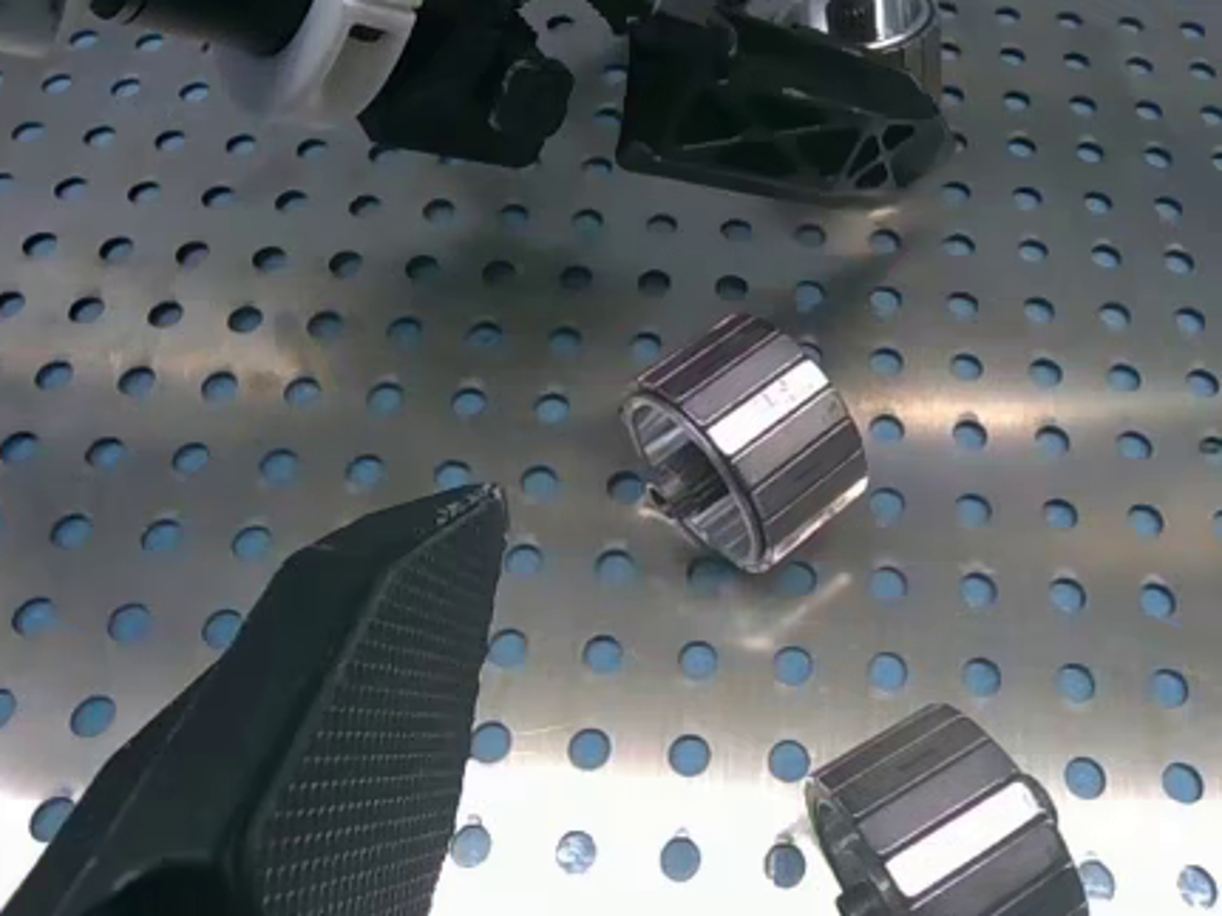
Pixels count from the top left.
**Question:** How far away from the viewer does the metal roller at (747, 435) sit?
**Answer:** 18.1 cm

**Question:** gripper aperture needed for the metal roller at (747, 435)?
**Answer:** 3.7 cm

